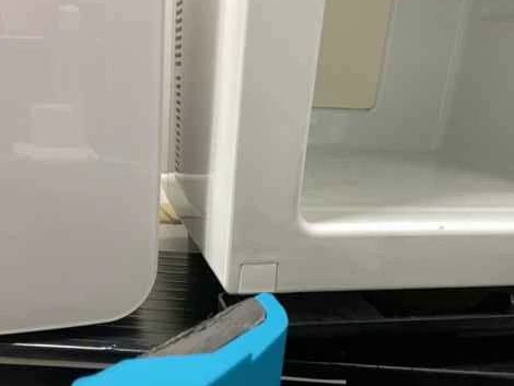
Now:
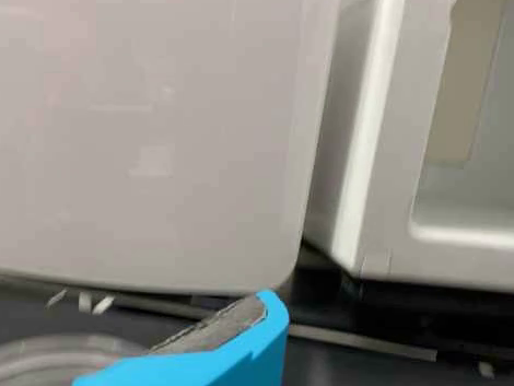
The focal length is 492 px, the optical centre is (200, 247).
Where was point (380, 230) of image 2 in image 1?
[257, 230]
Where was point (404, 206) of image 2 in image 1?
[286, 194]
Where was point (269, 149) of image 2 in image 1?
[90, 124]
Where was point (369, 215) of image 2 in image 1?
[240, 212]
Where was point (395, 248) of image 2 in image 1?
[281, 252]
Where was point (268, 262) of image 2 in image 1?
[117, 283]
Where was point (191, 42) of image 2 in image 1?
out of view
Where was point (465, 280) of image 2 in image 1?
[374, 281]
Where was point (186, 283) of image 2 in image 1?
[7, 322]
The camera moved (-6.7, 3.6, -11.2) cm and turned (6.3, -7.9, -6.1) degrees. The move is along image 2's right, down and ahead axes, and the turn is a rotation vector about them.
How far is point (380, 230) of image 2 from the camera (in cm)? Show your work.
Same point in image 1: (257, 230)
Lens distortion: small
With the camera's turn undone = (257, 230) rotated by (-6.3, 7.9, 6.1) degrees = (326, 294)
Disparity in y = 294 - 230 = 64 px
Pixels from centre = 294 - 247 = 47 px
Depth = (focal length · move down - pixels from centre · move ahead) / disparity = (492 · 3.6 - 47 · (-11.2)) / 64 = (1771.2 - (-526.4)) / 64 = 2297.6 / 64 = 35.9 cm
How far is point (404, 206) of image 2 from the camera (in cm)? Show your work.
Same point in image 1: (286, 194)
Lens distortion: small
With the camera's turn undone = (286, 194) rotated by (-6.3, 7.9, 6.1) degrees = (360, 261)
Disparity in y = 261 - 206 = 55 px
Pixels from centre = 261 - 247 = 14 px
Depth = (focal length · move down - pixels from centre · move ahead) / disparity = (492 · 3.6 - 14 · (-11.2)) / 55 = (1771.2 - (-156.8)) / 55 = 1928 / 55 = 35.1 cm
